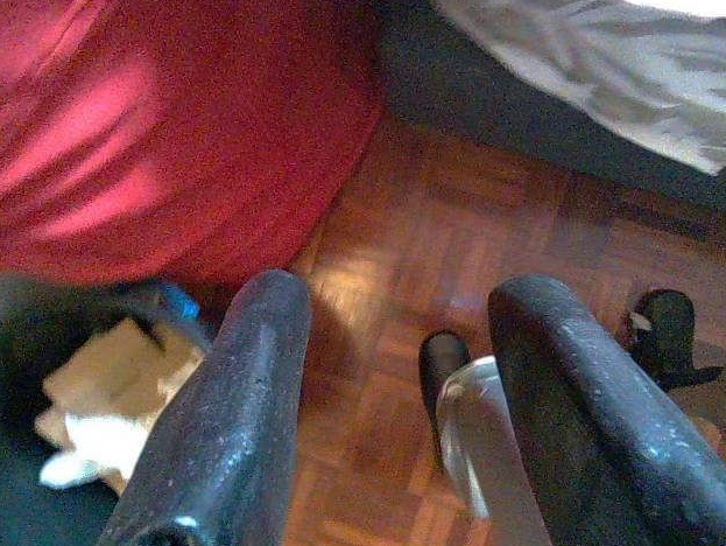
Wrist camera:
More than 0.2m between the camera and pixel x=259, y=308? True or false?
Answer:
False
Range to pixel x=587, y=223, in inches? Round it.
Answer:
25in
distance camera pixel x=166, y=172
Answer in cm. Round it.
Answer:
31cm
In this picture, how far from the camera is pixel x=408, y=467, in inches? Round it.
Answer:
26in
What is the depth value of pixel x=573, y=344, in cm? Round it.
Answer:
7cm
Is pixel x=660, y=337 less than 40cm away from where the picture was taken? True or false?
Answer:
False
